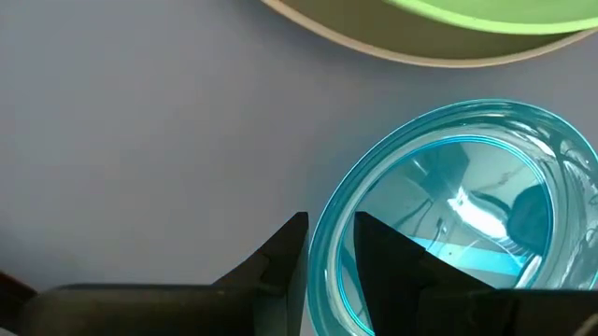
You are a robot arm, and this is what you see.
Query: The point at (470,73) from the point at (507,41), distance, in centimetres?
Result: approx 1.9 centimeters
Query: What is the depth value of the point at (293,154), in centimetres?
Result: The point at (293,154) sits about 13.8 centimeters away.
Query: Could you check if the point at (507,41) is closer to the camera than 30 centimeters? (Y/N)
Result: Y
Query: What's the depth to the point at (569,15), in centimetres?
Result: Approximately 12.2 centimeters.
Query: How far away from the viewer does the point at (464,34) sit, in centimetres?
Result: I'd say 12.1 centimeters.
Query: Range to the point at (370,236), in centimetres?
Result: Roughly 8.5 centimeters from the viewpoint.
Query: Estimate, in the real 3D scene, the distance from the point at (370,236) to the point at (464,34). Give it in centimetres.
Result: About 9.5 centimeters.
Query: Between the point at (569,15) and the point at (516,21), what's the distance, in centimetres?
Result: Just about 2.1 centimeters.
